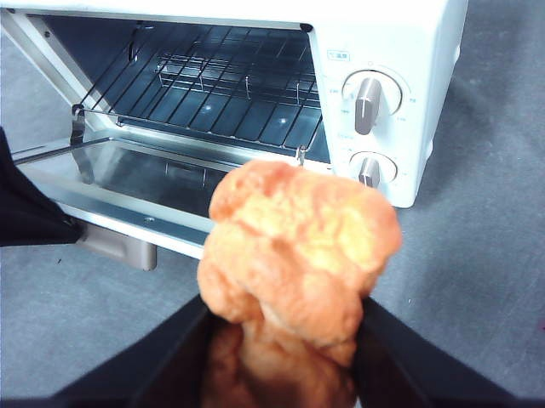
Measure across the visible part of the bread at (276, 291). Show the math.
Physical span ≈ 4.5 cm
Endpoints: (198, 276), (362, 308)
Span in the image = √((362 - 198)² + (308 - 276)²) = 167 px
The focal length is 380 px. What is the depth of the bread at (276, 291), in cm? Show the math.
Distance from the camera = focal length · physical span / span in the image = 380 · 4.5 / 167 = 10.2 cm
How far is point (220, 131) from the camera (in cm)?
43.4
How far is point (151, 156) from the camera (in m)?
0.448
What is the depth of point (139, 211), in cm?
24.9
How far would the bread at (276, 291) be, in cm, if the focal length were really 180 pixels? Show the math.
Distance from the camera = focal length · physical span / span in the image = 180 · 4.5 / 167 = 4.9 cm
